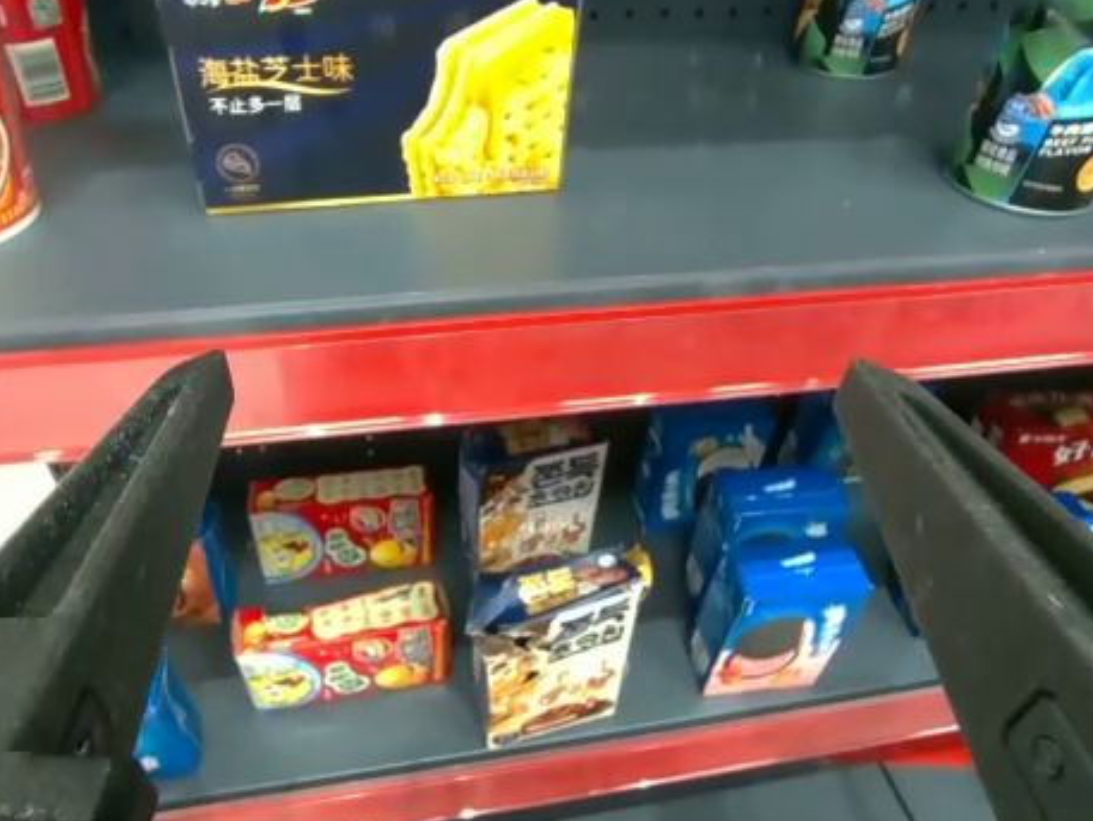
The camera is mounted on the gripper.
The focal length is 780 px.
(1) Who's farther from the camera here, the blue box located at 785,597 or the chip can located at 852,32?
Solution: the blue box
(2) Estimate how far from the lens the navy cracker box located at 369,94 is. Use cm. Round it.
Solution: 31 cm
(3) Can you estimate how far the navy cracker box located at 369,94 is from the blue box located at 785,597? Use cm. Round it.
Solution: 42 cm
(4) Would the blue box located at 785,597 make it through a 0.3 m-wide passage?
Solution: yes
